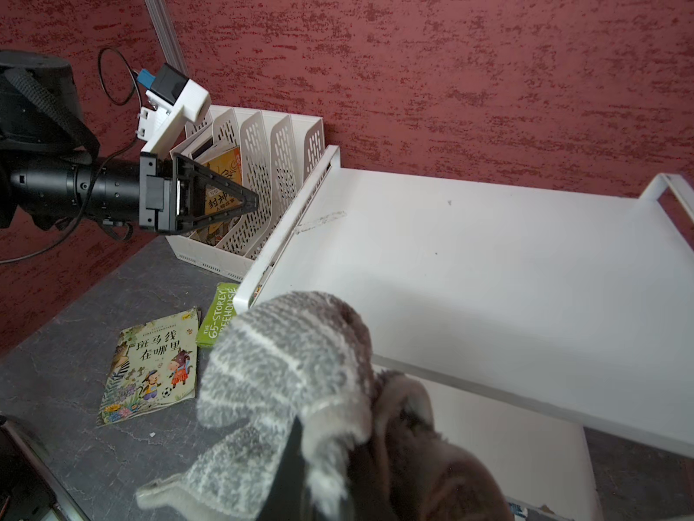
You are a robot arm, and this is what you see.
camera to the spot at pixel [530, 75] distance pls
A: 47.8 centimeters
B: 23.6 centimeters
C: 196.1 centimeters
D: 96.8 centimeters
A
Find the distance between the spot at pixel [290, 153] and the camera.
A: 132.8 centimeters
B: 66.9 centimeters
B
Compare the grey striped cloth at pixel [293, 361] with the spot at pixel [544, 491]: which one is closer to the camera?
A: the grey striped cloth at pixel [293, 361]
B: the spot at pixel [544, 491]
A
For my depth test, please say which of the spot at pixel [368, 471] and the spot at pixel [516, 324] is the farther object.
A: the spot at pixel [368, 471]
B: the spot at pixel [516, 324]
B
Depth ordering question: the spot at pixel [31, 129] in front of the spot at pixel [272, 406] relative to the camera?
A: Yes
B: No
B
